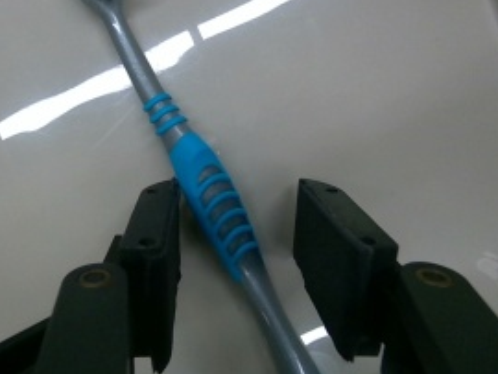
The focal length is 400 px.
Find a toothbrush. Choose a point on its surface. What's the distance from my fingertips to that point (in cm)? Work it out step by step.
Where the fingertips would meet: at (240, 211), depth ≈ 11.4 cm
Toothbrush: at (227, 212), depth ≈ 9.4 cm
Ahead = object depth − fingertip depth = 9.4 − 11.4 = -2.0 cm
Right of the fingertips ≈ -0.5 cm
Down from the fingertips ≈ -0.1 cm
Distance = √(ahead² + right² + down²) = √((-2.0)² + (-0.5)² + (-0.1)²) = 2.1 cm
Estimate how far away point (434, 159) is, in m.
0.12
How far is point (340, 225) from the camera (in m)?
0.08
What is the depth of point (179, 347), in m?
0.12
